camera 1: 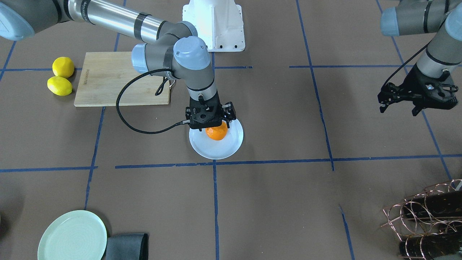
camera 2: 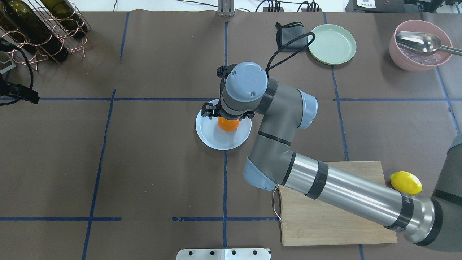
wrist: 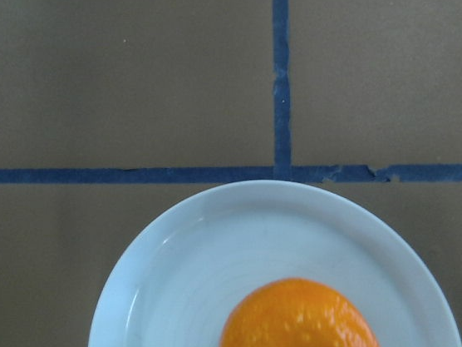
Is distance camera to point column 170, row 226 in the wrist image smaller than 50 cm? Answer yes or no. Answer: yes
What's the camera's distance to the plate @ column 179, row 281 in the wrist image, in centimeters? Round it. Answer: around 22 cm
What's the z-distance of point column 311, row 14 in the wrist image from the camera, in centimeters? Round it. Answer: around 24 cm
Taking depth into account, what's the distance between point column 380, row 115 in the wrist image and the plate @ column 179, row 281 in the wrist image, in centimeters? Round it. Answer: around 15 cm
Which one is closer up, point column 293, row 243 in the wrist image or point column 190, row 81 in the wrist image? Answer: point column 293, row 243 in the wrist image
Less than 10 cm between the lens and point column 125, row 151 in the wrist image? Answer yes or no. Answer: no
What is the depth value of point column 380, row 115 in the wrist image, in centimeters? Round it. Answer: around 22 cm
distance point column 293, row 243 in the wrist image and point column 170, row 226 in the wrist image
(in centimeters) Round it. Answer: around 7 cm
